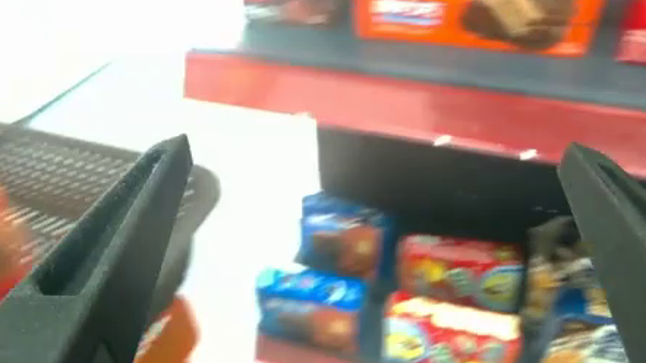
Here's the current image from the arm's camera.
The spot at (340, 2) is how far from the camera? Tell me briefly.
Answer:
The depth is 407 mm.
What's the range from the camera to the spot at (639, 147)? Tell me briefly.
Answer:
323 mm.
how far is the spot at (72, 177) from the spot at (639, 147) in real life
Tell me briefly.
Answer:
Somewhere around 437 mm.
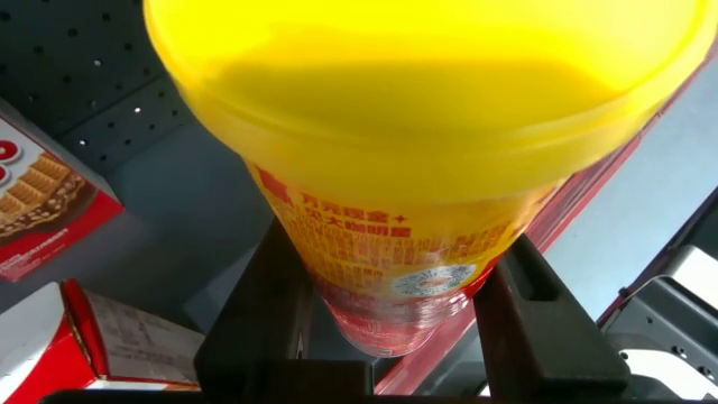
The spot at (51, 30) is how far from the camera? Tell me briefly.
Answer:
The depth is 253 mm.
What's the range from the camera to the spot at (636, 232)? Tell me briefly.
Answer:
1253 mm.
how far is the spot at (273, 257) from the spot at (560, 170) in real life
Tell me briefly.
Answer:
Somewhere around 65 mm.
